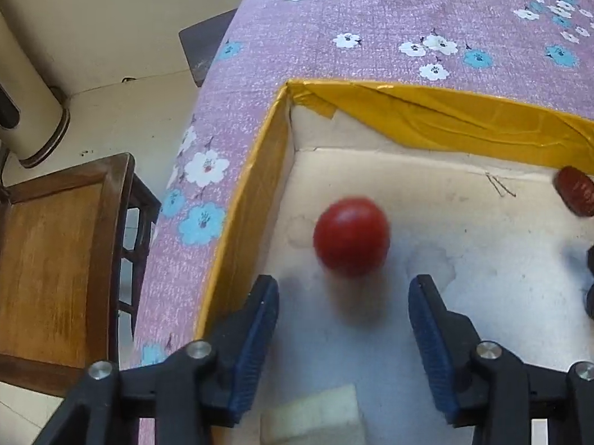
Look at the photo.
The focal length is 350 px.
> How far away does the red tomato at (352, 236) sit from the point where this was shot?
Somewhere near 4.7in.
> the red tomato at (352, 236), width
Looks like 1.1in.
